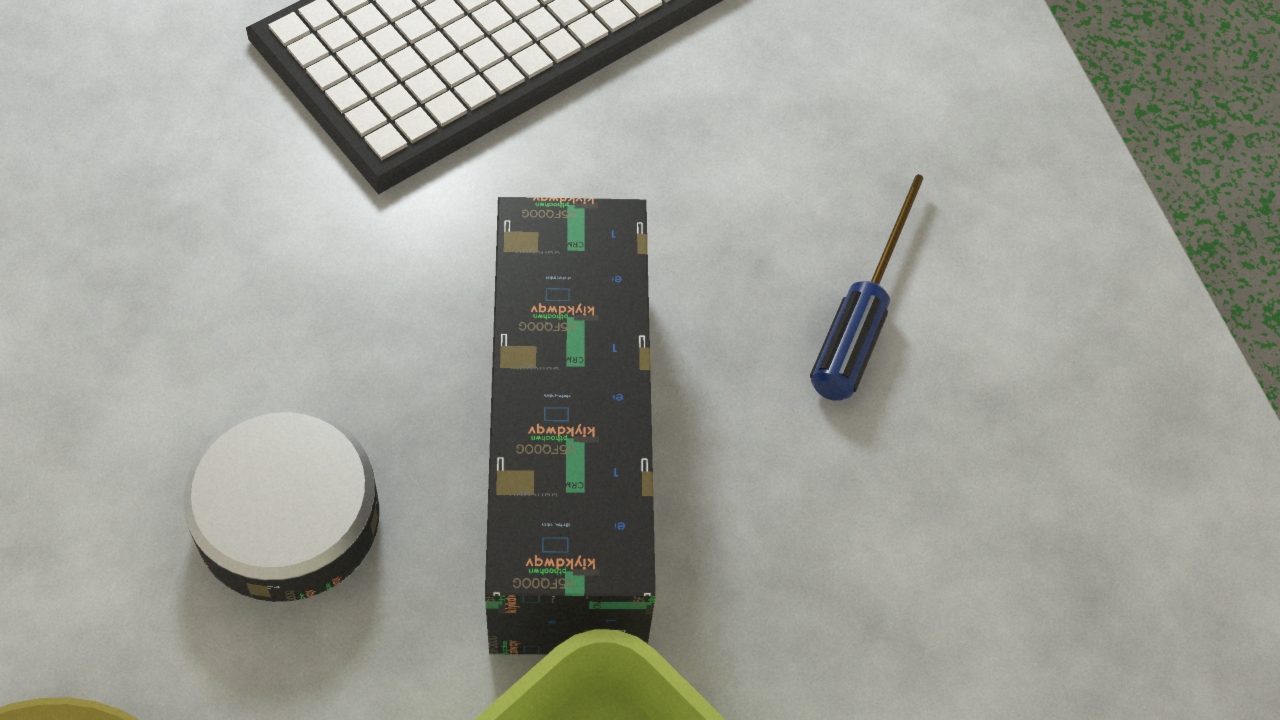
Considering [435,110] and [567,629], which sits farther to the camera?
[435,110]

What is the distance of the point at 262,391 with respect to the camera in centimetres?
79.6

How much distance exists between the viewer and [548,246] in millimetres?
762

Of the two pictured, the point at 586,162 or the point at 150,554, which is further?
the point at 586,162

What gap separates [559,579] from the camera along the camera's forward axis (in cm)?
67.8

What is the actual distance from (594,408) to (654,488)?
0.078 meters

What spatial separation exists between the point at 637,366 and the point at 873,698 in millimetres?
183

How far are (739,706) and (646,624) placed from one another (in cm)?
6.3

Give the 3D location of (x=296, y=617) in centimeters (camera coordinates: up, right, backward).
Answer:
(-11.7, -15.6, -73.9)

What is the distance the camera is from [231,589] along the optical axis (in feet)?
2.427

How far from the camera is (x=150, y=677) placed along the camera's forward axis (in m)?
0.721

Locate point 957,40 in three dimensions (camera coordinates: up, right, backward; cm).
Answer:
(18.3, 18.2, -93.5)

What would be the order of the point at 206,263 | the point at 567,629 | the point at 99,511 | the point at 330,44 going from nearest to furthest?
the point at 567,629
the point at 99,511
the point at 206,263
the point at 330,44

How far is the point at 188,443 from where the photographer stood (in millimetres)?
780

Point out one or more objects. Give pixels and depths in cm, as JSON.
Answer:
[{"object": "can", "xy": [282, 505], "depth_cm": 72.8}, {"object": "screwdriver", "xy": [857, 323], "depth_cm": 80.8}]

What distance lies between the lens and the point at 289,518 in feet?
2.380

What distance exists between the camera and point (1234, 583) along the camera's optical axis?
2.535 feet

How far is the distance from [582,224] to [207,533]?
221 mm
